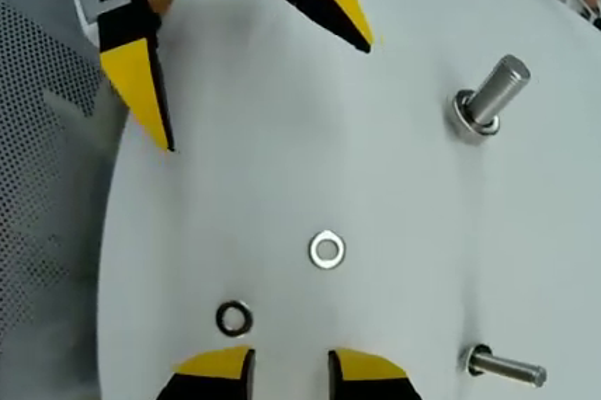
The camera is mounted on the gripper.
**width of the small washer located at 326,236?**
approx. 1.8 centimetres

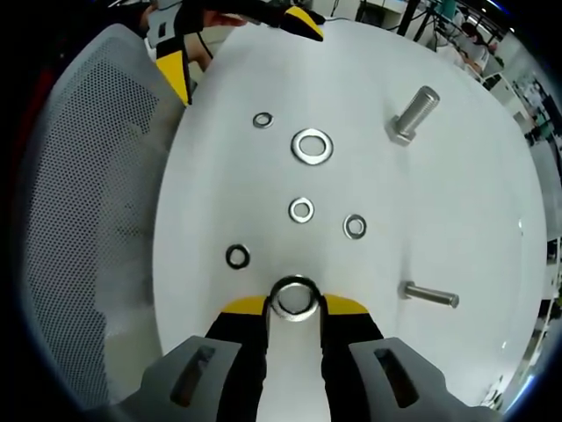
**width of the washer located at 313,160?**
approx. 3.5 centimetres

